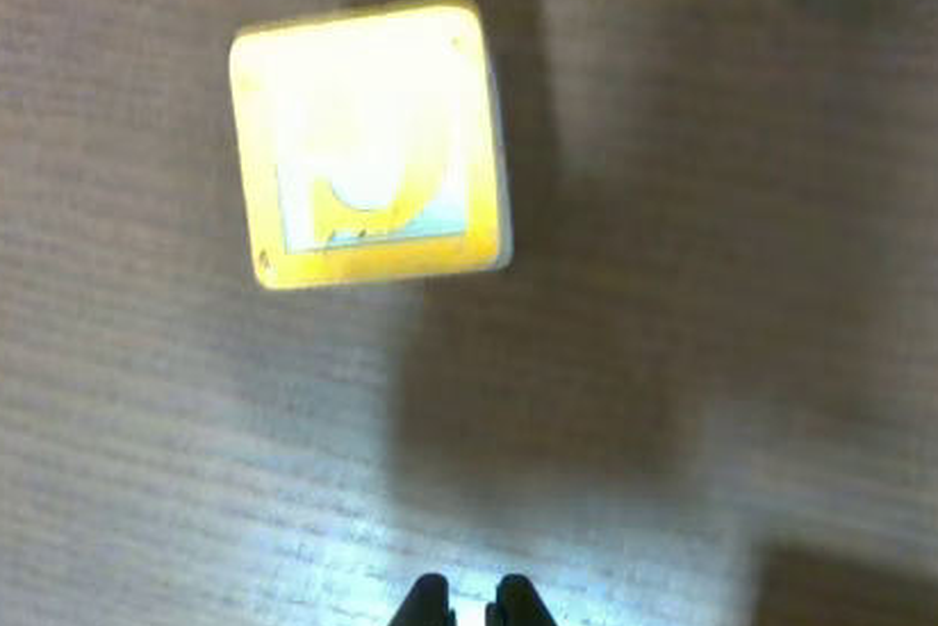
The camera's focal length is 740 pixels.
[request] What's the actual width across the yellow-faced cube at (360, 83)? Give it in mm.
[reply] About 31 millimeters.
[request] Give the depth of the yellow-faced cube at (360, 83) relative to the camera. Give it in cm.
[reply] About 8.6 centimeters.
